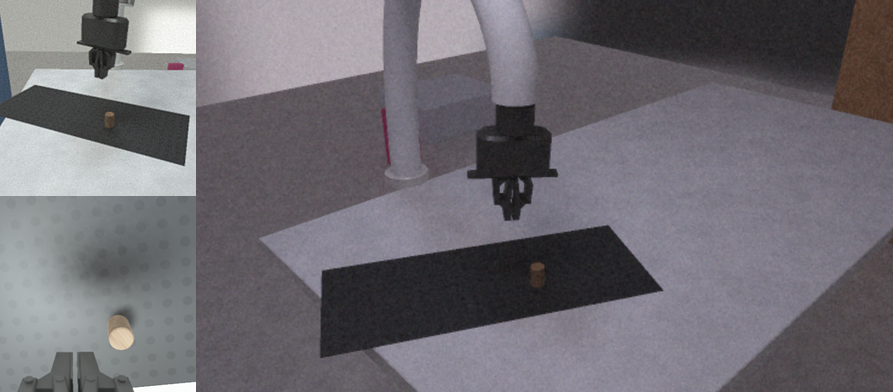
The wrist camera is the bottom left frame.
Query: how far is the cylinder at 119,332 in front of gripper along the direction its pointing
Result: 77 millimetres
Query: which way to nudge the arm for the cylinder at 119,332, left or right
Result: Right
